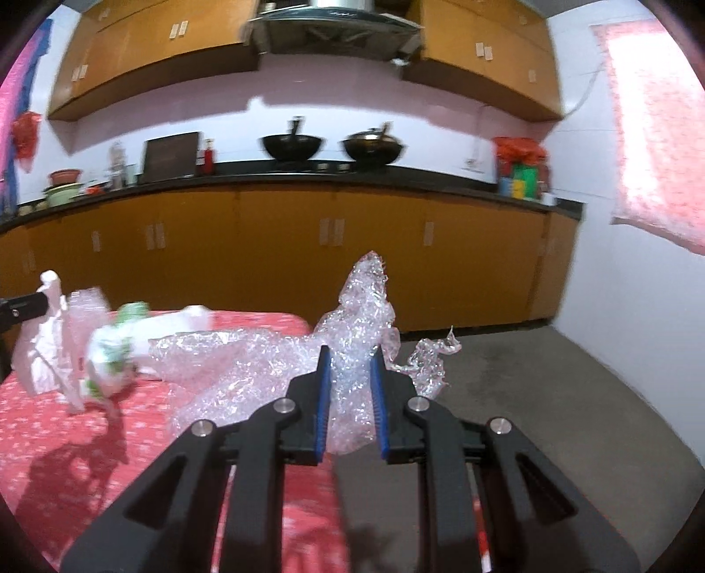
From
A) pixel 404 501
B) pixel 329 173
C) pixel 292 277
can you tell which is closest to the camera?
pixel 404 501

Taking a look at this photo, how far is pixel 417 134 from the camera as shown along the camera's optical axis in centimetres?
145.8

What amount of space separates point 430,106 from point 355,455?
1.875m

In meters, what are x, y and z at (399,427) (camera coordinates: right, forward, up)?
(0.014, 0.070, -0.040)

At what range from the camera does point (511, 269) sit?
124.7cm

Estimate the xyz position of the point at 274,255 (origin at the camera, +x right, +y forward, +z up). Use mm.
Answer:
(-303, 1042, 128)

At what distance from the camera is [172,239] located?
93.8 cm

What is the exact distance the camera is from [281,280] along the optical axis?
108.2cm

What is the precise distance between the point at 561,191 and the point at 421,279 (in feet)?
4.258

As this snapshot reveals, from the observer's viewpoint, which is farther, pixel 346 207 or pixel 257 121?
pixel 257 121

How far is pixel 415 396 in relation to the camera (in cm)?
8.3

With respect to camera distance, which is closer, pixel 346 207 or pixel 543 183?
pixel 346 207

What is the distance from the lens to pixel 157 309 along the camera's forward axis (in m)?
1.026

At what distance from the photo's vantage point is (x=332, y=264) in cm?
109.6

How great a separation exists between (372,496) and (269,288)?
858 mm

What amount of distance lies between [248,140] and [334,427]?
1.632m

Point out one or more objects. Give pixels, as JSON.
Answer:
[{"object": "clear bubble wrap", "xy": [365, 309]}]

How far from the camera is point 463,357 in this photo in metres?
1.199
